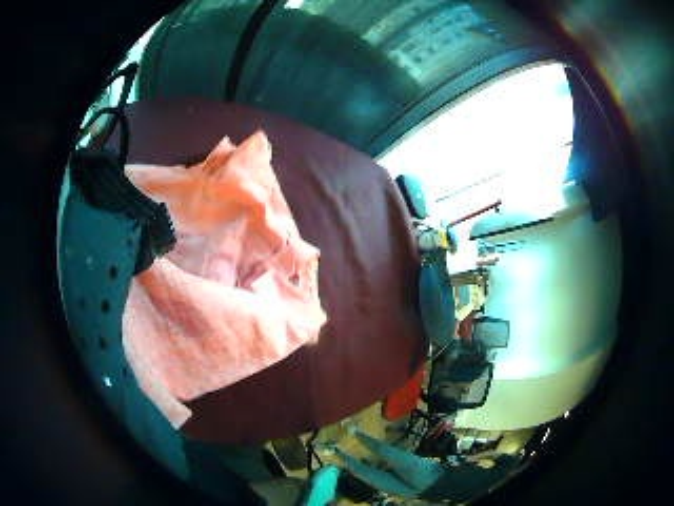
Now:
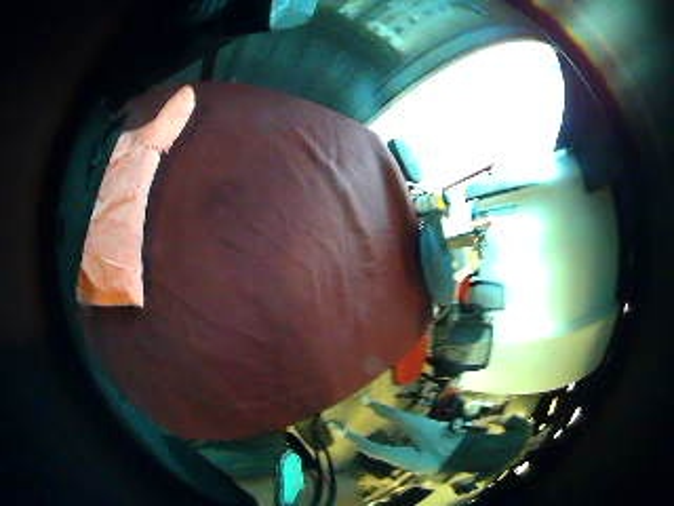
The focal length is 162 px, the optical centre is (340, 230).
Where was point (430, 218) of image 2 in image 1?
[433, 255]
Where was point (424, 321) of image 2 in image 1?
[418, 358]
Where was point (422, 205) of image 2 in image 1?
[425, 242]
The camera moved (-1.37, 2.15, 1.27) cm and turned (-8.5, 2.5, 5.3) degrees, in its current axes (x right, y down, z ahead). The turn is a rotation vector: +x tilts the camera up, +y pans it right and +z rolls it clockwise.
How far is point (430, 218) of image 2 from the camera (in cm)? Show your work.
Same point in image 1: (433, 255)
Lens distortion: too large to triangulate
Depth ≈ 52.0 cm
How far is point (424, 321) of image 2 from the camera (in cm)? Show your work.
Same point in image 1: (418, 358)
Lens distortion: too large to triangulate
Depth ≈ 45.8 cm
